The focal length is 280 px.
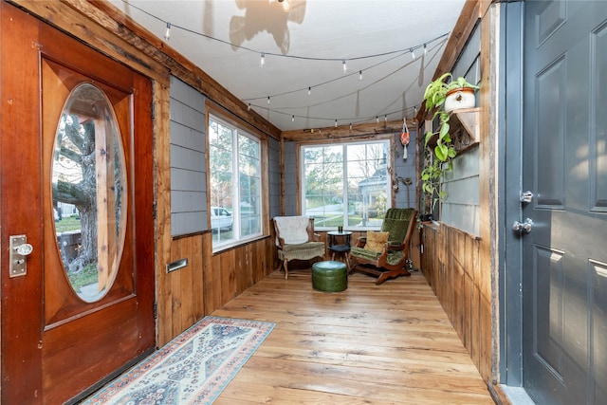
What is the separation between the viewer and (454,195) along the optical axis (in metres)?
2.53

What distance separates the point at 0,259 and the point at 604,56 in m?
2.70

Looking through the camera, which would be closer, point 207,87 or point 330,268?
point 207,87

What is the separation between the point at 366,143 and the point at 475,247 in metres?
3.46

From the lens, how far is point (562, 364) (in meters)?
1.28

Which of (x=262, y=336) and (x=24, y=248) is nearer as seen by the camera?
(x=24, y=248)

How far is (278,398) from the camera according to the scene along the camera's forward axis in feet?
5.45

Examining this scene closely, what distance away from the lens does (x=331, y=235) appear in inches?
185

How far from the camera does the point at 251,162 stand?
4.34m

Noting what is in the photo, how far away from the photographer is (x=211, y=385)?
1797 mm

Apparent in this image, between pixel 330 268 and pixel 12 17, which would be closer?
pixel 12 17

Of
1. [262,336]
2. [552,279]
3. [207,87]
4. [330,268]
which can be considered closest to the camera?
[552,279]

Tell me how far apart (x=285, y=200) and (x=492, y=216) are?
403 centimetres

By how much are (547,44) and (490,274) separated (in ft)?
4.02

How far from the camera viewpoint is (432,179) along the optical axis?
365 centimetres

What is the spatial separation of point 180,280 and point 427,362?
6.94 feet

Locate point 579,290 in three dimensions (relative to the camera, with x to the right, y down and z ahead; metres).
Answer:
(1.16, 0.37, 1.18)

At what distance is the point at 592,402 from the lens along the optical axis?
1111 mm

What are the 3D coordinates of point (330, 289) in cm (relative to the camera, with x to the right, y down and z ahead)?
(34, 110, 353)

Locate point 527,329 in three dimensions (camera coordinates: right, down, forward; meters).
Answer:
(1.23, 0.70, 1.53)

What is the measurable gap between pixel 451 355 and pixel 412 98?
2.97 m

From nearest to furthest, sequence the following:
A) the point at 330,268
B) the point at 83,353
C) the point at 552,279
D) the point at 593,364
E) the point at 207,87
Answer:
1. the point at 593,364
2. the point at 552,279
3. the point at 83,353
4. the point at 207,87
5. the point at 330,268

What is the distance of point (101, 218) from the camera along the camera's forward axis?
1.90m
